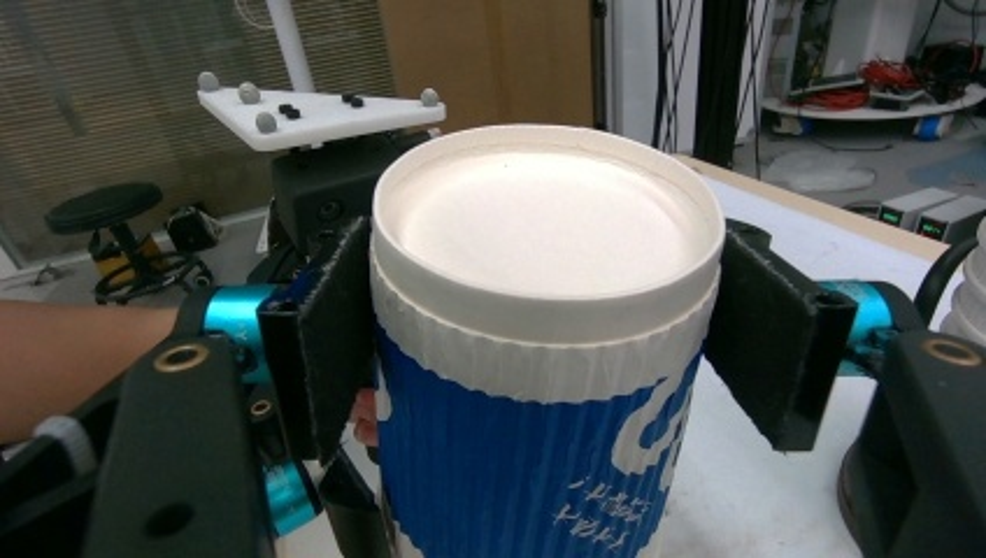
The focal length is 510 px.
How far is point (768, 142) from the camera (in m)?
2.525
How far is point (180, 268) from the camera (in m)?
2.045
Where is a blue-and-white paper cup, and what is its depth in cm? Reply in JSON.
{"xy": [549, 229], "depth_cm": 8.4}
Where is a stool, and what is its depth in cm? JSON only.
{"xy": [101, 210], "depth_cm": 164.6}
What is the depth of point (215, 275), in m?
2.037
